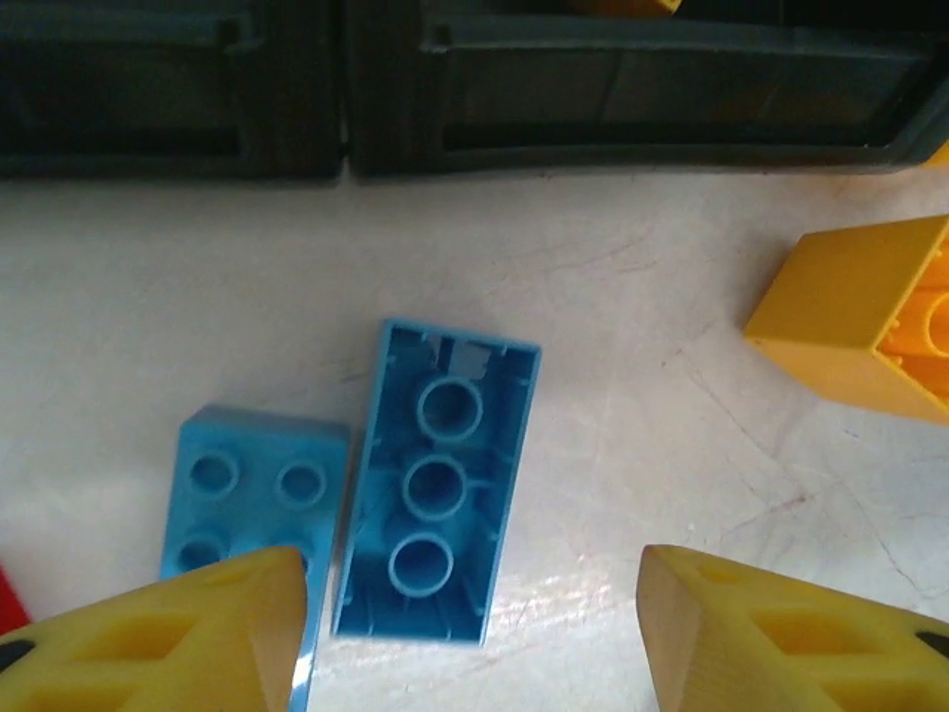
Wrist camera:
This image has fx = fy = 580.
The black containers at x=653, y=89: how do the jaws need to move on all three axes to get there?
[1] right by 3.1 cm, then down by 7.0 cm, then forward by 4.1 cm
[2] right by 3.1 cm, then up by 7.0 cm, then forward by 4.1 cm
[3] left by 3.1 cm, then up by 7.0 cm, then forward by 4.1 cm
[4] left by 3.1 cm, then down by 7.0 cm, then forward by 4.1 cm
[2]
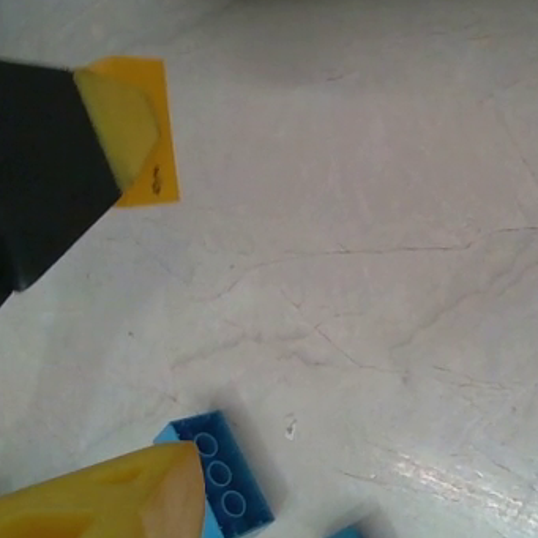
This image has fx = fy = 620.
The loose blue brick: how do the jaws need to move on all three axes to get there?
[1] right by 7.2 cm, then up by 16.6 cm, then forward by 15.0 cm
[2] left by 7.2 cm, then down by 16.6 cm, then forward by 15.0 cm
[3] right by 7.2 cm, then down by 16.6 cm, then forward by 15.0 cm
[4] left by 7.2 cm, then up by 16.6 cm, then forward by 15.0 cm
[2]
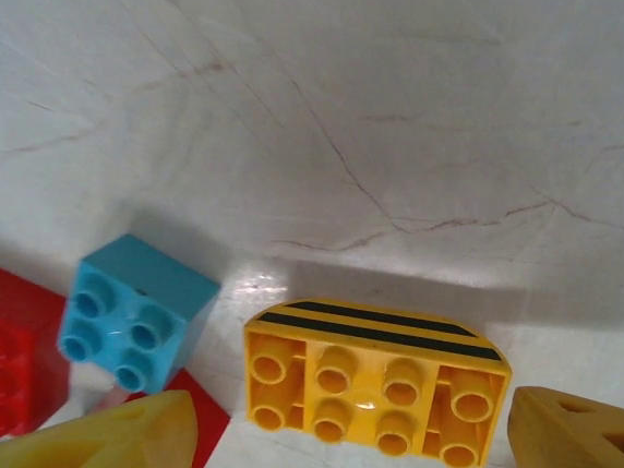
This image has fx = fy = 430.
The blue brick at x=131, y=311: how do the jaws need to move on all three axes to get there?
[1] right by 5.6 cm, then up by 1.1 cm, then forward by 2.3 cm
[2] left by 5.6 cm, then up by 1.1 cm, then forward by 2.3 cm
[2]
